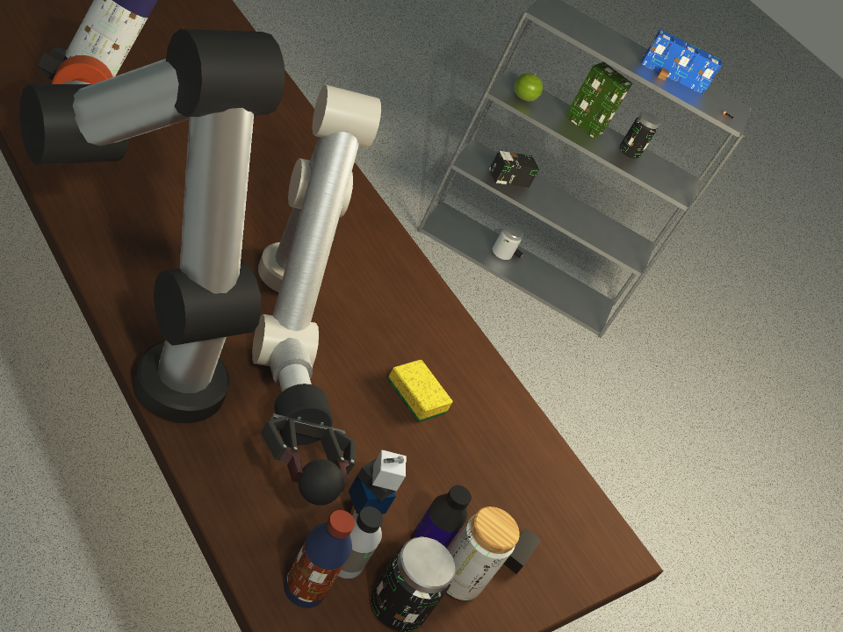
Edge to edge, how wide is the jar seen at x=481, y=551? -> 0.2 feet
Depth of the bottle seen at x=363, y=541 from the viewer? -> 4.0 feet
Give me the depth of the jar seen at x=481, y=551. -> 4.1 feet
